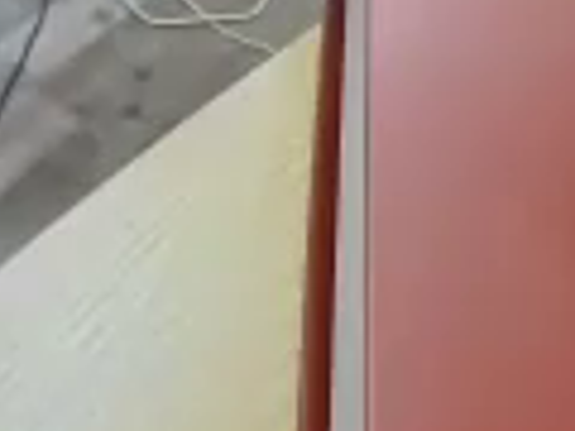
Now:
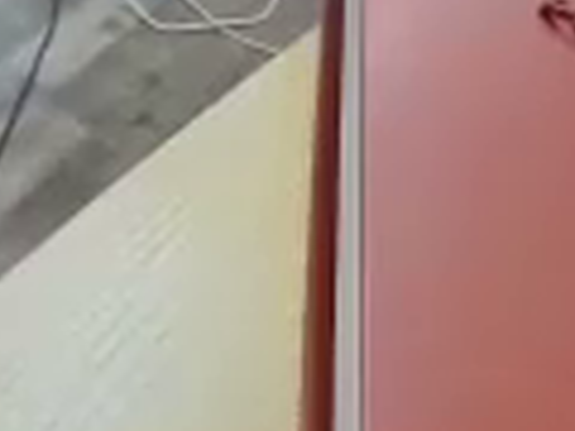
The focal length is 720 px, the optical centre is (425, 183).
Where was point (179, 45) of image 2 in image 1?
[169, 39]
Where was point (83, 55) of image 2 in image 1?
[72, 45]
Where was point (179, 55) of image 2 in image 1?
[169, 49]
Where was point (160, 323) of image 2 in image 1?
[155, 318]
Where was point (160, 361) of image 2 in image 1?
[154, 356]
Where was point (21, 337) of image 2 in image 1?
[15, 329]
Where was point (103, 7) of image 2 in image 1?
out of view
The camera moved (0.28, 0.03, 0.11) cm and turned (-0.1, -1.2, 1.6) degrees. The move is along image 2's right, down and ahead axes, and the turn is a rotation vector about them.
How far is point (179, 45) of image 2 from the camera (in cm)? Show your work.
Same point in image 1: (169, 39)
Lens distortion: too large to triangulate
Estimated depth ≈ 117.5 cm
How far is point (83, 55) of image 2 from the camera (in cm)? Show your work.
Same point in image 1: (72, 45)
Lens distortion: too large to triangulate
Estimated depth ≈ 107.0 cm
